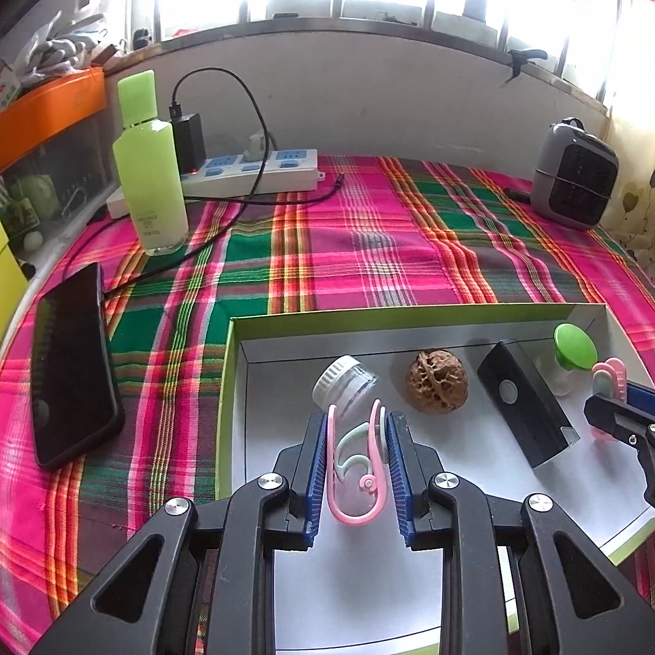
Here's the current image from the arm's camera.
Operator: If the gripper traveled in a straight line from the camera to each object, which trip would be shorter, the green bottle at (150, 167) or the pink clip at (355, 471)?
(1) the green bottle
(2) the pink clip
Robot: 2
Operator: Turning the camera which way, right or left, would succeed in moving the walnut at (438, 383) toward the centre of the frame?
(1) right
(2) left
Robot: 1
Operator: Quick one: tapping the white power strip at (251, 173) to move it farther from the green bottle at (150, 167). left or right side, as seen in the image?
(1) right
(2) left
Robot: 2
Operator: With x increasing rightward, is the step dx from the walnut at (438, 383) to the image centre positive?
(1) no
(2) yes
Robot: 1
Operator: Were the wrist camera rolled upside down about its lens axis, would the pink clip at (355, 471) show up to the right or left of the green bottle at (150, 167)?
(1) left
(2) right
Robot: 1
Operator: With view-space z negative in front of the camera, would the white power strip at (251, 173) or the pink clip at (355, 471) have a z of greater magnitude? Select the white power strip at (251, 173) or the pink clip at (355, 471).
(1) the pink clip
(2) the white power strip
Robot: 2
